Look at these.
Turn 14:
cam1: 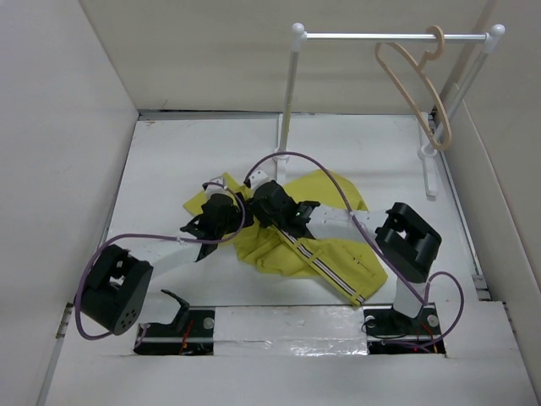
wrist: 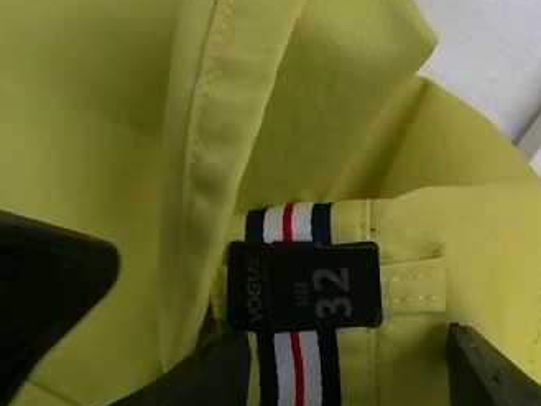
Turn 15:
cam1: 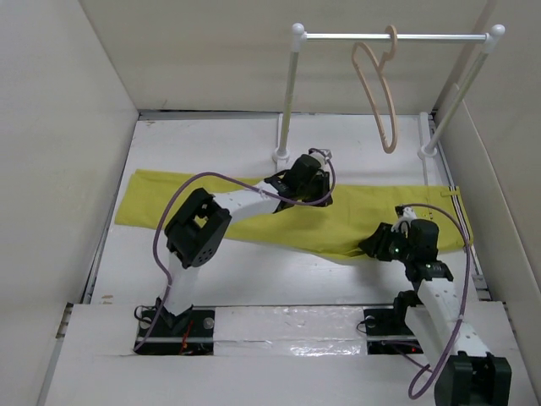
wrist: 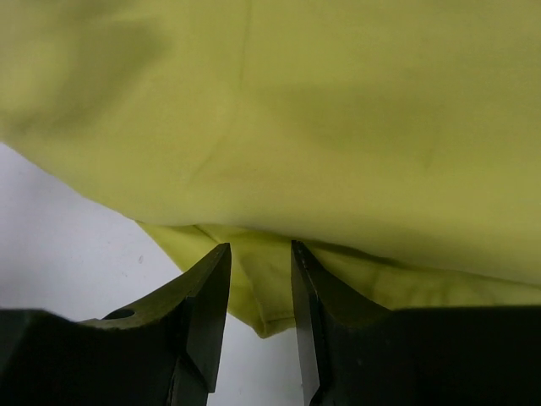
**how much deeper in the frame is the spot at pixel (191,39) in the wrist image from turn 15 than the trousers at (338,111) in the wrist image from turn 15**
approximately 4.0 centimeters

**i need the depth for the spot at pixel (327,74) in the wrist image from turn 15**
approximately 14.5 centimeters

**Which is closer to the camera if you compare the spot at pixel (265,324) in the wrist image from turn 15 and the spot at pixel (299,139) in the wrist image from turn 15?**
the spot at pixel (299,139) in the wrist image from turn 15

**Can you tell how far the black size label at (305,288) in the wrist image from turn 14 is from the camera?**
approximately 13.5 centimeters

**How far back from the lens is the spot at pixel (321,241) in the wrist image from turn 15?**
approximately 14.3 centimeters

